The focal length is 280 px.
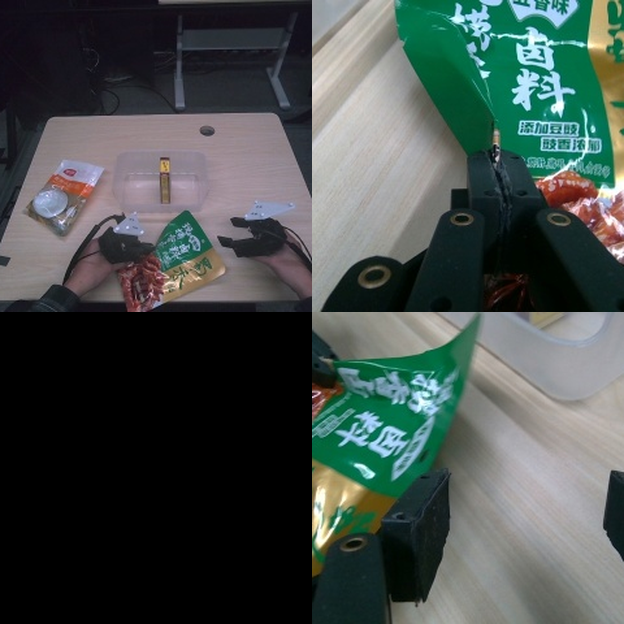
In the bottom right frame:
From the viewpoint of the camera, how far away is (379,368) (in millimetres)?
175

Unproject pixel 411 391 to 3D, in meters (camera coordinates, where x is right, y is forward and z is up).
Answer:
(-0.033, 0.174, 0.046)

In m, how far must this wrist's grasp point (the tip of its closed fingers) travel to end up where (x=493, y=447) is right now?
0.064

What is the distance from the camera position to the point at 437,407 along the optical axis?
6.54 inches

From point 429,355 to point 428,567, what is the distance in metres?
0.138

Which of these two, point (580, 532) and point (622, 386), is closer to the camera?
point (580, 532)

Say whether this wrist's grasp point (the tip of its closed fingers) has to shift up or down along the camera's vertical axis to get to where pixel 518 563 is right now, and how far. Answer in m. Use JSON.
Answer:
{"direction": "down", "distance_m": 0.039}

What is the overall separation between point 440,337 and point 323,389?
104 millimetres

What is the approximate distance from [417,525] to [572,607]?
0.087m

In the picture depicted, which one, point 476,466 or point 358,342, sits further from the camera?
point 358,342

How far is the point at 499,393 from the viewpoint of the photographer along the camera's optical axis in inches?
7.69

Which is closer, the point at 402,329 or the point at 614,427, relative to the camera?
the point at 614,427

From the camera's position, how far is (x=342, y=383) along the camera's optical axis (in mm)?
195

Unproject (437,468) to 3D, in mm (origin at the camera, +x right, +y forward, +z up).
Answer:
(-18, 172, 0)

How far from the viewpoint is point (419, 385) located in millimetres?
172

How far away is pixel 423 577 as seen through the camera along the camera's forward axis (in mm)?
72

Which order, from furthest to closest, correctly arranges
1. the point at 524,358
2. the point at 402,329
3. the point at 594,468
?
the point at 402,329 → the point at 524,358 → the point at 594,468

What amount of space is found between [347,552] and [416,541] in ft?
0.048

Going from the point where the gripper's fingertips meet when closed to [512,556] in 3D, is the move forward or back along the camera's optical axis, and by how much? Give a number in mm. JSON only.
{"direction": "forward", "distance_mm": 23}

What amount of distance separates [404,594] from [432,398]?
0.121m

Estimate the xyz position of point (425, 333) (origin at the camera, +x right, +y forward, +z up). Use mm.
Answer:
(-36, 251, 117)

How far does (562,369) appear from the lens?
0.155 m

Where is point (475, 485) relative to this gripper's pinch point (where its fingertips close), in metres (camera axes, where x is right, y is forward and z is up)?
(-0.017, 0.049, -0.003)

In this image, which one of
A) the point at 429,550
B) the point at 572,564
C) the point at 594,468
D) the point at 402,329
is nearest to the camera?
the point at 429,550

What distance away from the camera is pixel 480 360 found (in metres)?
0.218

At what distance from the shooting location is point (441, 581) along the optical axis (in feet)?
0.442

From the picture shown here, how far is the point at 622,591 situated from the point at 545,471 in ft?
0.227
